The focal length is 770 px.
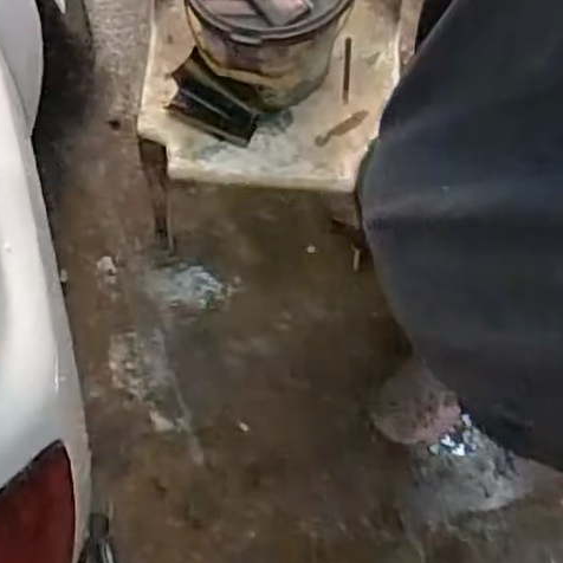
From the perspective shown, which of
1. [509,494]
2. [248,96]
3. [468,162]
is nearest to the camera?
[468,162]

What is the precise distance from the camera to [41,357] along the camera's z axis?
62.8 cm

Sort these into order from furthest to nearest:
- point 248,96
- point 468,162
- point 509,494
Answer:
point 509,494, point 248,96, point 468,162

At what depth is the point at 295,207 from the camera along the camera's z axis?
5.326 feet

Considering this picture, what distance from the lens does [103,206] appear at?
159.2 cm

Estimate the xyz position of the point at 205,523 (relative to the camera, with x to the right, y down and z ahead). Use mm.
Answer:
(-154, 451, 1550)

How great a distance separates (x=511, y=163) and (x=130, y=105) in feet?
4.426

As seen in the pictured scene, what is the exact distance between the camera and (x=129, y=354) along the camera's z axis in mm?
1578

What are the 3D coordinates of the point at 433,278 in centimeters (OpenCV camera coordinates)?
(8.5, -0.4, 46.9)

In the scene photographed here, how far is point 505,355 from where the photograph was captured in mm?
460

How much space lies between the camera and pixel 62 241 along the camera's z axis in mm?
1609

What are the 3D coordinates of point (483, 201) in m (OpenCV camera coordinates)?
(0.109, -0.046, 0.444)

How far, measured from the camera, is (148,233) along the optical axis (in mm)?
1603

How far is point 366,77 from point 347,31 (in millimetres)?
85

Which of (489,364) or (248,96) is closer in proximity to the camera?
(489,364)

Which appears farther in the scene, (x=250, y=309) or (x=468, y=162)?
(x=250, y=309)

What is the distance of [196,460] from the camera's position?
1566 millimetres

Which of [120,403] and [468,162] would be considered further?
[120,403]

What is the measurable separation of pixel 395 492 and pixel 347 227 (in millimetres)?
501

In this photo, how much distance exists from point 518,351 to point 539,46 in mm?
165

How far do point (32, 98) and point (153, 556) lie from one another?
0.896 m

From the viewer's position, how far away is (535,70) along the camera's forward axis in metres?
0.409

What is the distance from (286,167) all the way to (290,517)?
731 millimetres
